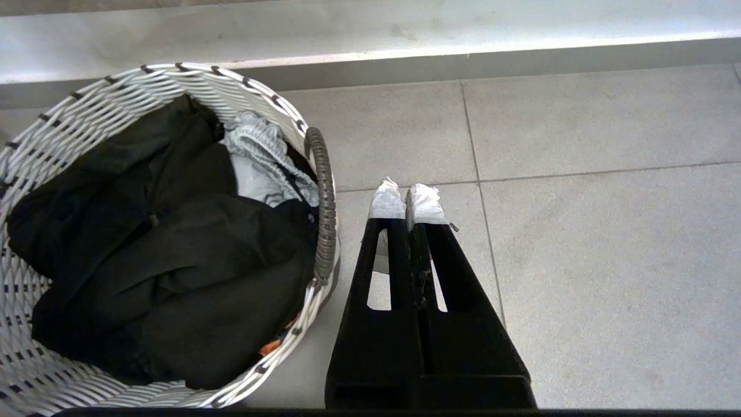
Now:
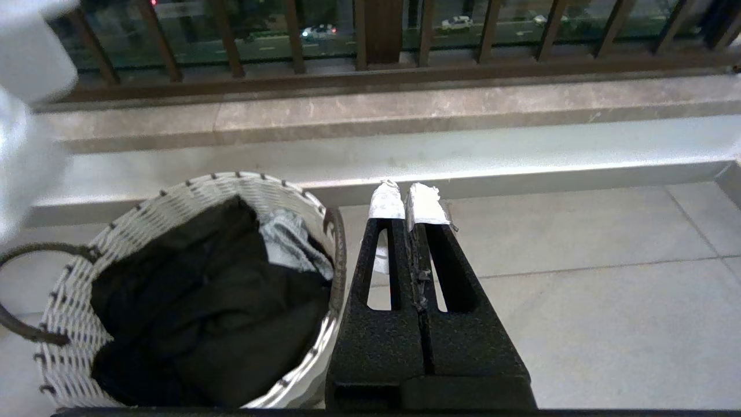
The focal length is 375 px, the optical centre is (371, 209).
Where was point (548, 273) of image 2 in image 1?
[573, 176]
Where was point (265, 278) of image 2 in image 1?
[231, 220]
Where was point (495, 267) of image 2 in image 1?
[512, 167]
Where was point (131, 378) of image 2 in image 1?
[81, 342]
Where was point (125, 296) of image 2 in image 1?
[53, 241]
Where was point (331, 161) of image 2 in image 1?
[315, 29]
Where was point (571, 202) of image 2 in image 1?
[612, 86]
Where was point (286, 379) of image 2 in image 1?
[264, 363]
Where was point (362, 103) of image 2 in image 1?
out of view
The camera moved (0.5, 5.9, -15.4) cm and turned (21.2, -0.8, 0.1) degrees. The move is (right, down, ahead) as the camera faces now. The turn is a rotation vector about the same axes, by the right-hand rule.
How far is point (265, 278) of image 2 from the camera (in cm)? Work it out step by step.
In image 1: (231, 220)
Lens distortion: small
With the camera's turn undone = (231, 220) rotated by (-21.2, 0.8, -0.1) degrees = (226, 367)
Disparity in y = 367 − 278 = 89 px
Pixels from centre = 367 − 209 = 158 px
Depth = (focal length × move down − pixels from centre × move ahead) / disparity = (375 × 5.9 − 158 × (-15.4)) / 89 = (2212.5 − (-2433.2)) / 89 = 4645.7 / 89 = 52.2 cm
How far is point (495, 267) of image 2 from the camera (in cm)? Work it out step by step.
In image 1: (512, 167)
Lens distortion: small
With the camera's turn undone = (512, 167) rotated by (-21.2, 0.8, -0.1) degrees = (522, 308)
Disparity in y = 308 − 267 = 41 px
Pixels from centre = 308 − 209 = 99 px
Depth = (focal length × move down − pixels from centre × move ahead) / disparity = (375 × 5.9 − 99 × (-15.4)) / 41 = (2212.5 − (-1524.6)) / 41 = 3737.1 / 41 = 91.1 cm
